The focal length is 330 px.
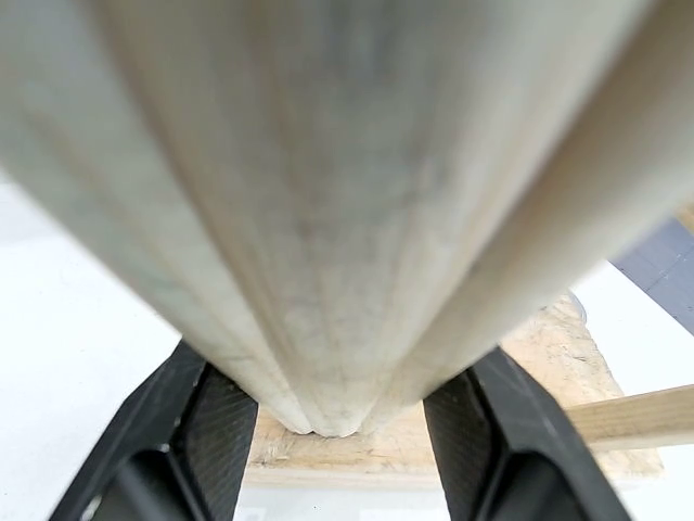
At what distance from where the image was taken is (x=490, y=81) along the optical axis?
3.3 cm

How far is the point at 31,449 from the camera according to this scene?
0.12 m

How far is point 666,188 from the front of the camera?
3.7 cm

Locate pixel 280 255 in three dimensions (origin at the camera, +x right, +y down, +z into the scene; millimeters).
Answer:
(-9, -3, 44)

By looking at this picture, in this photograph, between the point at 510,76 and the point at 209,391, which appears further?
the point at 209,391

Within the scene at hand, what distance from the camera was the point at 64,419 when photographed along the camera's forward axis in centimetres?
12.9

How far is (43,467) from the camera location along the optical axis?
11.8 cm

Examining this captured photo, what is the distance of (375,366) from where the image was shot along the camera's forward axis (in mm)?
62

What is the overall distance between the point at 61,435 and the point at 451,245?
0.528 feet

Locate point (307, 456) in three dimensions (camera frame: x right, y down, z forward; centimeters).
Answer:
(-1.2, 5.8, 11.0)

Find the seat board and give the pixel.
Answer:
(542, 370)

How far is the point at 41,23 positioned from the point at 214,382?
55 millimetres

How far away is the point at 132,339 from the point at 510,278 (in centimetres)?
16.5

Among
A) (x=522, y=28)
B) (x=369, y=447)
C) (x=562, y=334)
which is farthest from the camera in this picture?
(x=562, y=334)

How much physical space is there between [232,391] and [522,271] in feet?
0.19

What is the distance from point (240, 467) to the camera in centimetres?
7.5

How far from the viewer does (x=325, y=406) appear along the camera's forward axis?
0.256 ft

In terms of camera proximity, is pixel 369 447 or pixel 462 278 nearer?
pixel 462 278
